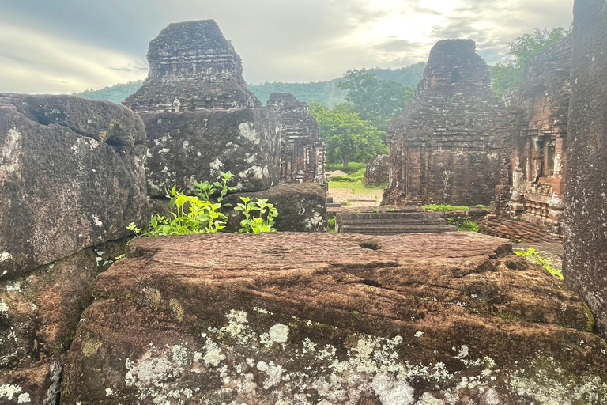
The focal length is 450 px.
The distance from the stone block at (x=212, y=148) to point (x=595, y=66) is 2.16 m.
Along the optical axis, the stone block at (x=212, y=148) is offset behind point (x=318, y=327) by 0.84 m.
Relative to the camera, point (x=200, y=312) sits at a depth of 2.11 m.
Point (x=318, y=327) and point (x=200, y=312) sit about 0.56 m from each other.
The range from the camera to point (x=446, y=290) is 2.10 m.
